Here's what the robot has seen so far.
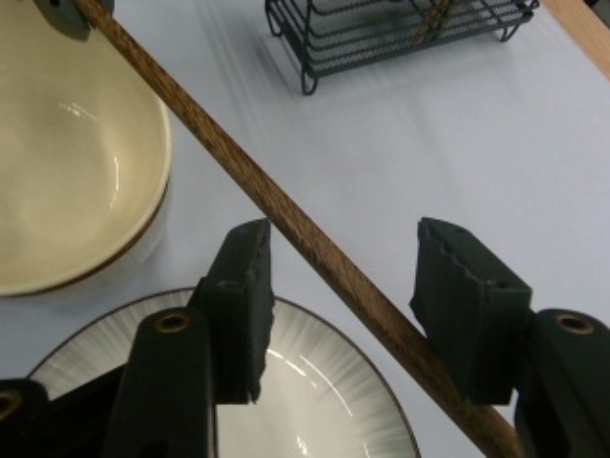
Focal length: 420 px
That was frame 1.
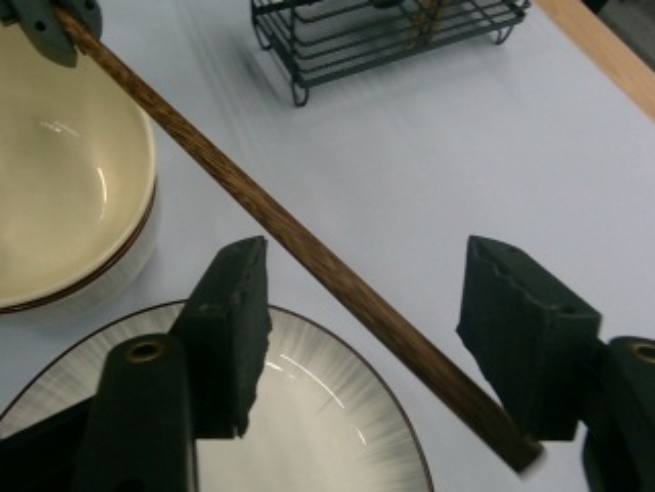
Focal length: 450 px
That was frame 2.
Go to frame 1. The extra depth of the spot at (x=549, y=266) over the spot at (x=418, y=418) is 49 millimetres.
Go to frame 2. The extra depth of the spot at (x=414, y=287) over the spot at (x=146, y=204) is 82 millimetres.
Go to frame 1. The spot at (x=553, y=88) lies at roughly 338 millimetres from the camera.
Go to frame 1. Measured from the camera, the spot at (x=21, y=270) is 183 millimetres away.
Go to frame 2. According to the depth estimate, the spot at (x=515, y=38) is 381 millimetres from the camera.
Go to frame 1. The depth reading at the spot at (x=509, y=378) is 73 millimetres.
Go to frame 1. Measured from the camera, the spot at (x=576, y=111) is 331 millimetres away.
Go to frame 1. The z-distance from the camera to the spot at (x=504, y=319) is 70 millimetres.
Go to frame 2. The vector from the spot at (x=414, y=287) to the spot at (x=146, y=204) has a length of 155 millimetres.
